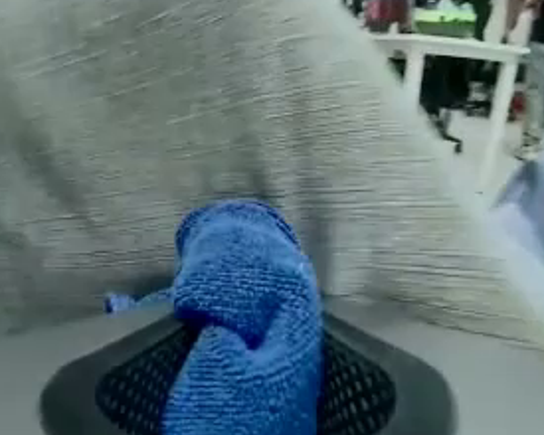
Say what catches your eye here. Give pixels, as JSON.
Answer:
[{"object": "blue cloth", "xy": [242, 347]}]

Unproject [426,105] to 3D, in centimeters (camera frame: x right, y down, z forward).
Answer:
(104.6, -70.7, 178.4)

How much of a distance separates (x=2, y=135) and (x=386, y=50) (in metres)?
1.83

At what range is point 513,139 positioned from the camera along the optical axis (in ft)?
7.47

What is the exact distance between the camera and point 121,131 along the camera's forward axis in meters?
0.12

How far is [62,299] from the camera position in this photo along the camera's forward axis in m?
0.14

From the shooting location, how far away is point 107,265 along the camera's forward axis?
5.46 inches

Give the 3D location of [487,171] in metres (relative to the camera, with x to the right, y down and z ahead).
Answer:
(1.170, -0.204, 1.425)

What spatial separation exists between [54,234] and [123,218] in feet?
0.14

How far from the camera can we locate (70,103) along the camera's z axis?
110 mm

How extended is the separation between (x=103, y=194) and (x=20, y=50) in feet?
0.27

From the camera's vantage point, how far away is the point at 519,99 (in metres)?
3.32

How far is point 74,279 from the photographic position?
14.0 centimetres

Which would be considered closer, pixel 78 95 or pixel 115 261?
pixel 78 95

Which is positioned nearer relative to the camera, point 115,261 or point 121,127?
point 121,127

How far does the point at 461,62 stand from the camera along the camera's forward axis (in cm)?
154.4

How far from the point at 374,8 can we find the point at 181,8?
1965 millimetres
